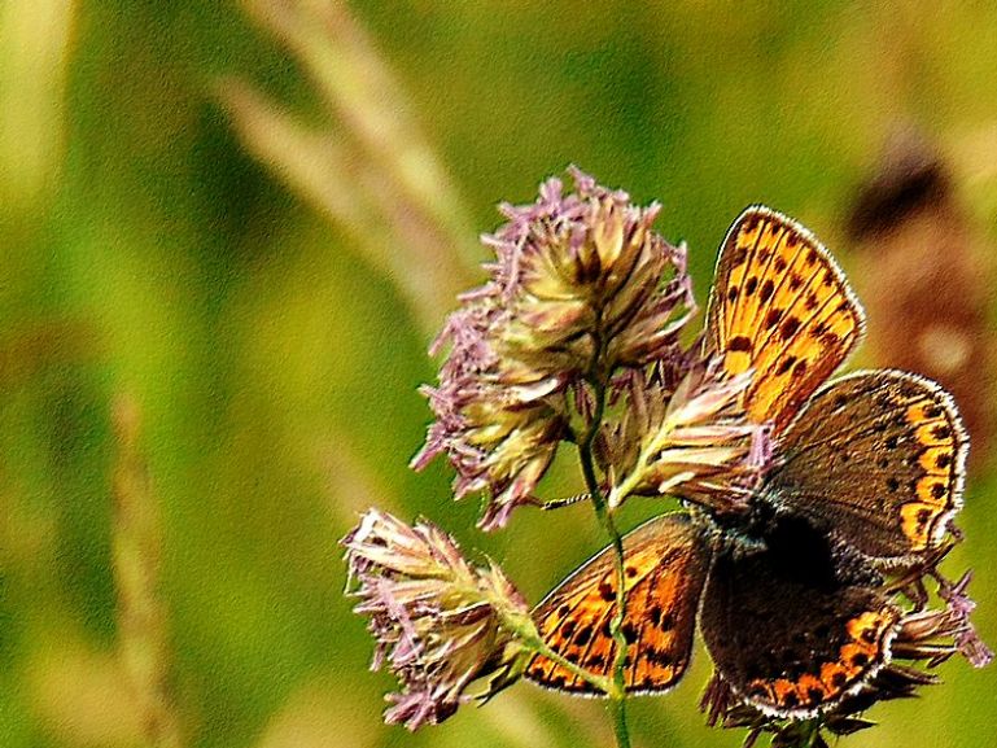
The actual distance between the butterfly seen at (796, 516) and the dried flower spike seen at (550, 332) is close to 2.3 centimetres.
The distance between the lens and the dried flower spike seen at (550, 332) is 13.0 centimetres.
